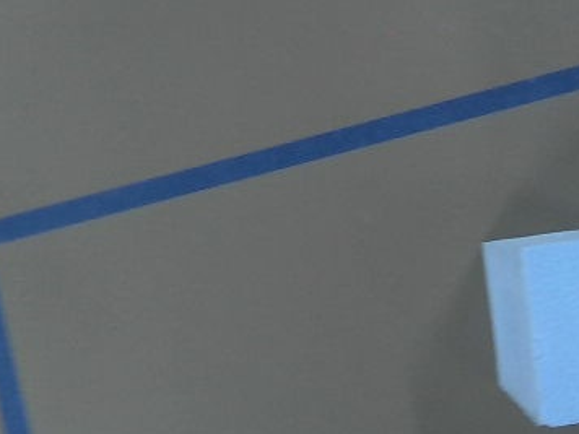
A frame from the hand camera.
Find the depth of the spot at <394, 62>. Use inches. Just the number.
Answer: 12.8
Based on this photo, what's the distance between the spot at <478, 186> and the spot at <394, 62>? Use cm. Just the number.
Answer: 6.2
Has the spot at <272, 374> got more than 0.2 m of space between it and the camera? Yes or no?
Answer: Yes
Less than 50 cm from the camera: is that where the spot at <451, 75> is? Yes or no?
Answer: Yes
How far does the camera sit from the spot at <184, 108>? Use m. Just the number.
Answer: 0.335
